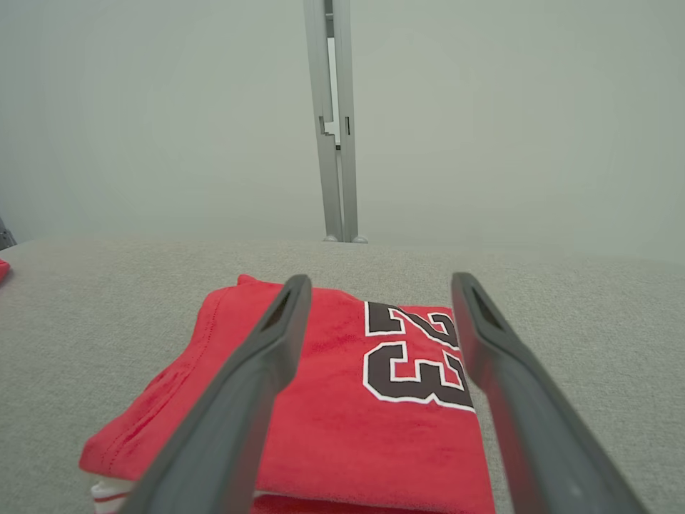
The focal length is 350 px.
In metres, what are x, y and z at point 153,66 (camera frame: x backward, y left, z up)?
(-0.754, 0.395, 0.400)

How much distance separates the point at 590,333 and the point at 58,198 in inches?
47.83

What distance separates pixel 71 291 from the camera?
1.354ft

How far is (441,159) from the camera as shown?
702 mm

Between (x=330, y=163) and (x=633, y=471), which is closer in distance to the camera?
(x=633, y=471)

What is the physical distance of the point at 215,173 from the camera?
83.5 centimetres

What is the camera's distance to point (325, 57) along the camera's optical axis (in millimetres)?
672

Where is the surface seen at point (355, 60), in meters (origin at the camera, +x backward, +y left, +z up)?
(-0.660, -0.026, 0.372)

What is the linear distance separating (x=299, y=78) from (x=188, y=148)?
0.31 meters

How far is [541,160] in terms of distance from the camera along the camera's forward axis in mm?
657

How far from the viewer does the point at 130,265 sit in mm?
463

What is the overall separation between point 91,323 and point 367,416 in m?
0.30

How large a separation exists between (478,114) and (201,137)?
59.1 cm

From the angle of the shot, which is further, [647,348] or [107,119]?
[107,119]

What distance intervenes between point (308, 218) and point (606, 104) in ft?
2.07

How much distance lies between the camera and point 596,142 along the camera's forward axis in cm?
61.8

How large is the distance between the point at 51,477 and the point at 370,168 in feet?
2.18

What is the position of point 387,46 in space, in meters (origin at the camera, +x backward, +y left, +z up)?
(-0.636, -0.082, 0.387)

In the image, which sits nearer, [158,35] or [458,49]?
[458,49]

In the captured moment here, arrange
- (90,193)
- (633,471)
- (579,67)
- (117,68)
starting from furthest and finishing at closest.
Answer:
(90,193) > (117,68) > (579,67) > (633,471)

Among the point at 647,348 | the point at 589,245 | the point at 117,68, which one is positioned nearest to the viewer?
the point at 647,348

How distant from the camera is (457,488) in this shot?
0.590 ft

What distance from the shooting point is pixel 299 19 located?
65.2 centimetres
